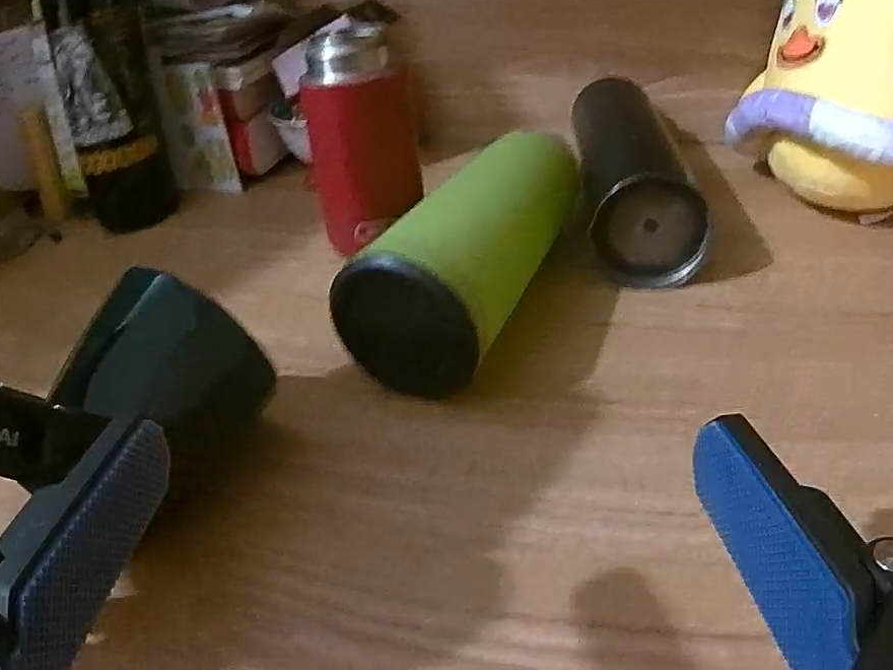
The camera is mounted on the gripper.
Prompt: How wide is the lime green tumbler where the fingers would close on it? Answer in a sentence.
Response: For the lime green tumbler, the width is 6.1cm.

Prompt: Compute the depth of the lime green tumbler in camera coordinates. Answer in a sentence.
Response: The camera is separated from the lime green tumbler by 23.4cm.

Prompt: what depth is the yellow chick plush at [871, 56] at
Answer in a sentence.
Response: The photo places the yellow chick plush at [871, 56] at a depth of 27.9cm.

Prompt: how far between the yellow chick plush at [871, 56] and the lime green tumbler at [419, 308]
Answer in a sentence.
Response: The straight-line distance between the yellow chick plush at [871, 56] and the lime green tumbler at [419, 308] is 29.0cm.

